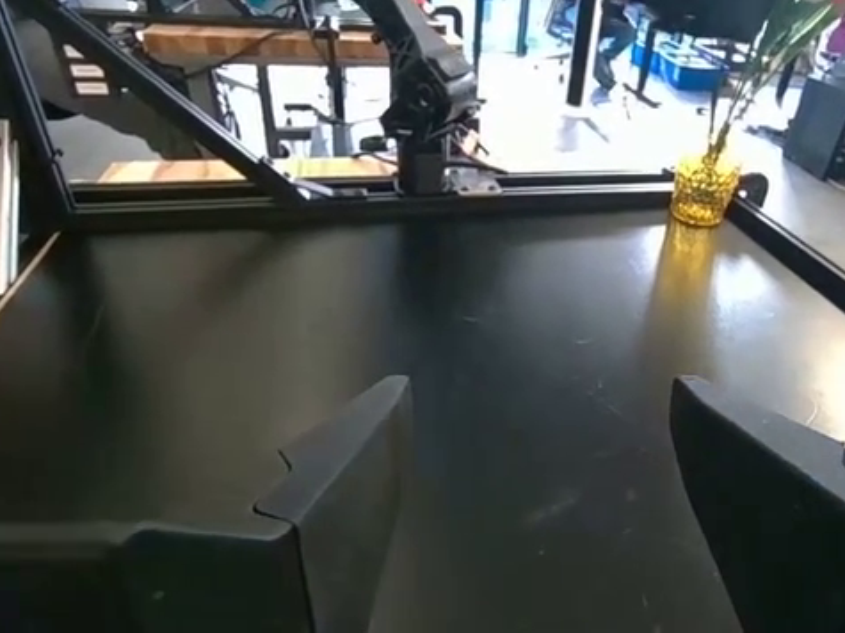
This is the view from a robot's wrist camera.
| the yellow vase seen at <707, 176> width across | 63 mm |
